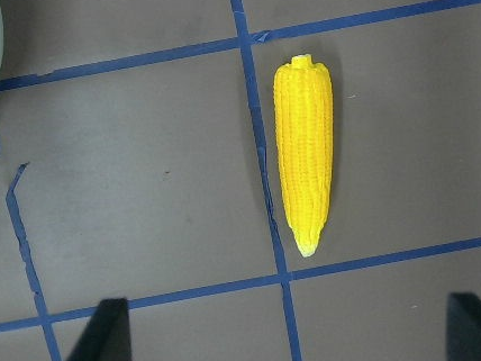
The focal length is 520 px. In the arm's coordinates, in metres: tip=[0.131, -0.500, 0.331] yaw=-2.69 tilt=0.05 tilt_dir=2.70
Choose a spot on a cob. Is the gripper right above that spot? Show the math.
Cob: at (302, 81)
Going straight down, the gripper lands at: (249, 129)
Gap right in the image ≈ 0.045 m
Gap up in the image ≈ 0.047 m
Image right, in the arm's axes = (cos(yaw), sin(yaw)) = (cos(-2.69), sin(-2.69)) = (-0.900, -0.436)
Image up, in the arm's axes = (-sin(yaw), cos(yaw)) = (0.436, -0.900)
Move = gap right * image right + gap up * image up = 0.045 * (-0.900, -0.436) + 0.047 * (0.436, -0.900) = (-0.020, -0.062) m
Target = tip + move = (0.131, -0.500) + (-0.020, -0.062) = (0.111, -0.562) m
Distance to move = sqrt((-0.020)^2 + (-0.062)^2) = 0.065 m
Lined up (within 0.02 m)? 0.065 >= 0.02, so no
